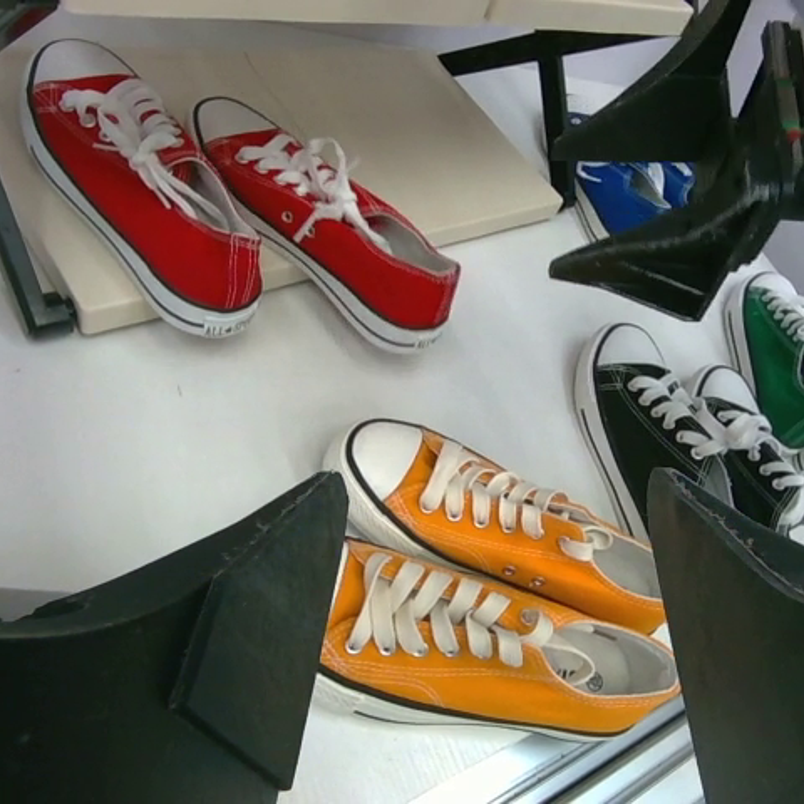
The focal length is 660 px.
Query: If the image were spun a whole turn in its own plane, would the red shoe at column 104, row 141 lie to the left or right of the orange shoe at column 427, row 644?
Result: left
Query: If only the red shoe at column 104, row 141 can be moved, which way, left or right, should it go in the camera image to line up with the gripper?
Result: right
